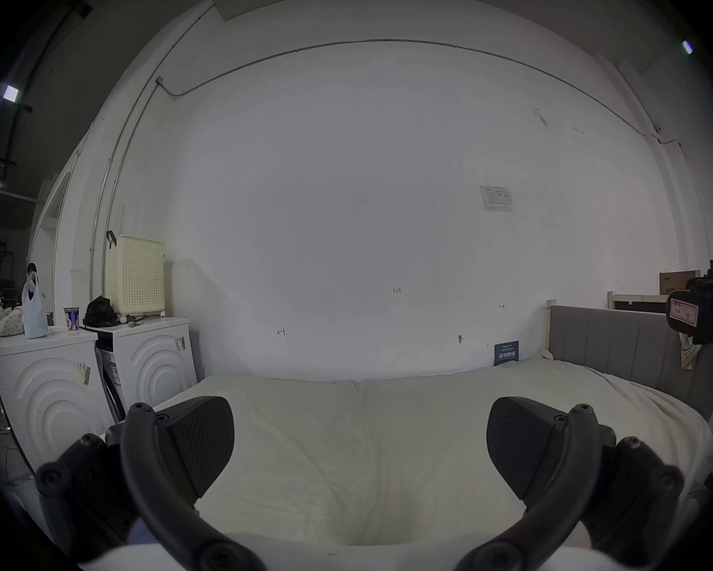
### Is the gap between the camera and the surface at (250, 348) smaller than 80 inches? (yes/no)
yes

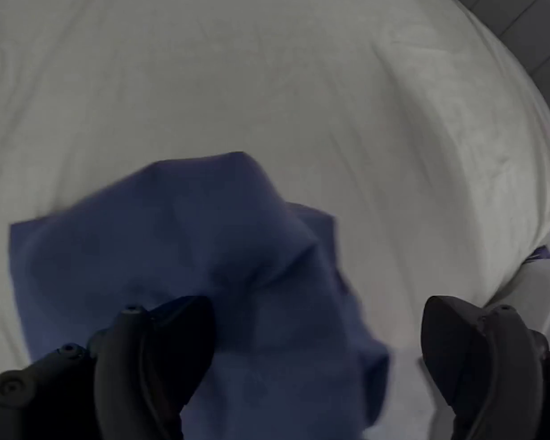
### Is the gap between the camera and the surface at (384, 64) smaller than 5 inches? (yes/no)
no

